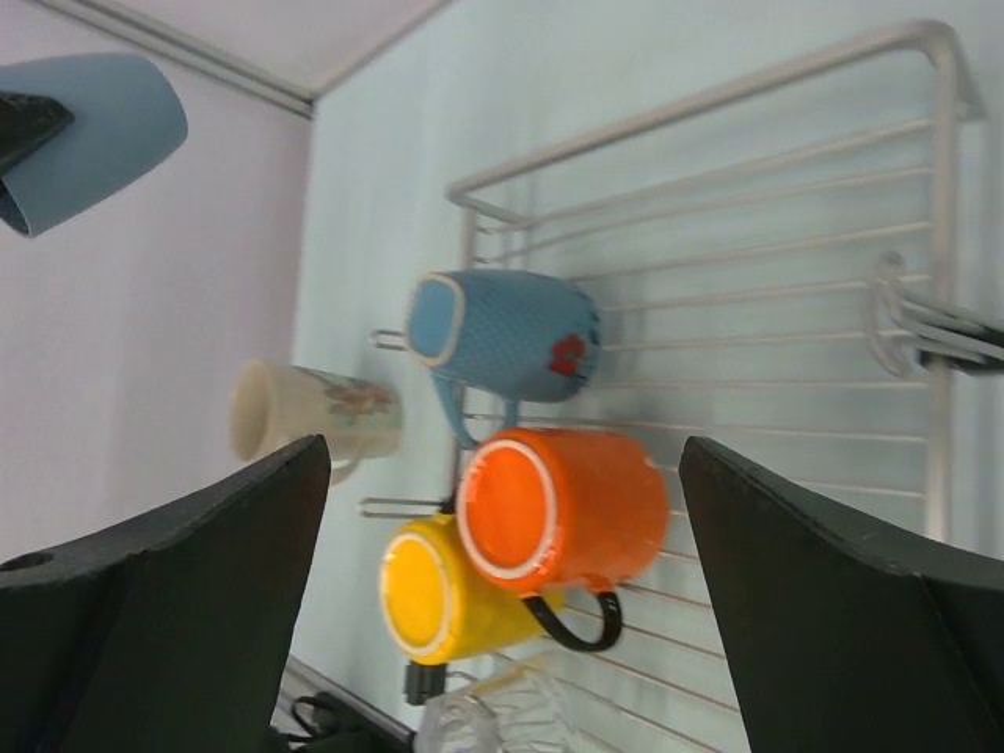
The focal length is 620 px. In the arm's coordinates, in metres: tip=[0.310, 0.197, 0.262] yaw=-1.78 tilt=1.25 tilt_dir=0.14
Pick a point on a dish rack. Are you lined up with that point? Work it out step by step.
Dish rack: pixel (727, 243)
Where the gripper would land if lowered straight down: (848, 478)
Offset right in the picture ≈ -0.051 m
Offset up in the picture ≈ 0.146 m
Picture right, in the arm's axes = (cos(yaw), sin(yaw)) = (cos(-1.78), sin(-1.78)) = (-0.208, -0.978)
Picture up, in the arm's axes = (-sin(yaw), cos(yaw)) = (0.978, -0.208)
Move = offset right × picture right + offset up × picture up = -0.051 × (-0.208, -0.978) + 0.146 × (0.978, -0.208) = (0.153, 0.020) m
Target = tip + move = (0.310, 0.197) + (0.153, 0.020) = (0.463, 0.217) m
Distance to move = √(0.153² + 0.020²) = 0.154 m
Lined up (within 0.02 m)? 0.154 ≥ 0.02, so no
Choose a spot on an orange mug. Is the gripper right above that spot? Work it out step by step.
Orange mug: pixel (559, 505)
Where the gripper would land if lowered straight down: (848, 478)
Offset right in the picture ≈ -0.087 m
Offset up in the picture ≈ -0.012 m
Picture right, in the arm's axes = (cos(yaw), sin(yaw)) = (cos(-1.78), sin(-1.78)) = (-0.208, -0.978)
Picture up, in the arm's axes = (-sin(yaw), cos(yaw)) = (0.978, -0.208)
Move = offset right × picture right + offset up × picture up = -0.087 × (-0.208, -0.978) + (-0.012) × (0.978, -0.208) = (0.006, 0.088) m
Target = tip + move = (0.310, 0.197) + (0.006, 0.088) = (0.316, 0.285) m
Distance to move = √(0.006² + 0.088²) = 0.088 m
Lined up (within 0.02 m)? 0.088 ≥ 0.02, so no
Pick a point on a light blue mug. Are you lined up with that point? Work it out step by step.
Light blue mug: pixel (510, 333)
Where the gripper would land if lowered straight down: (848, 478)
Offset right in the picture ≈ -0.123 m
Offset up in the picture ≈ 0.080 m
Picture right, in the arm's axes = (cos(yaw), sin(yaw)) = (cos(-1.78), sin(-1.78)) = (-0.208, -0.978)
Picture up, in the arm's axes = (-sin(yaw), cos(yaw)) = (0.978, -0.208)
Move = offset right × picture right + offset up × picture up = -0.123 × (-0.208, -0.978) + 0.080 × (0.978, -0.208) = (0.104, 0.104) m
Target = tip + move = (0.310, 0.197) + (0.104, 0.104) = (0.414, 0.301) m
Distance to move = √(0.104² + 0.104²) = 0.147 m
Lined up (within 0.02 m)? 0.147 ≥ 0.02, so no
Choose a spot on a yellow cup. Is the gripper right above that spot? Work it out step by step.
Yellow cup: pixel (447, 612)
Where the gripper would land if lowered straight down: (848, 478)
Offset right in the picture ≈ -0.170 m
Offset up in the picture ≈ -0.069 m
Picture right, in the arm's axes = (cos(yaw), sin(yaw)) = (cos(-1.78), sin(-1.78)) = (-0.208, -0.978)
Picture up, in the arm's axes = (-sin(yaw), cos(yaw)) = (0.978, -0.208)
Move = offset right × picture right + offset up × picture up = -0.170 × (-0.208, -0.978) + (-0.069) × (0.978, -0.208) = (-0.032, 0.181) m
Target = tip + move = (0.310, 0.197) + (-0.032, 0.181) = (0.278, 0.378) m
Distance to move = √((-0.032)² + 0.181²) = 0.184 m
Lined up (within 0.02 m)? 0.184 ≥ 0.02, so no
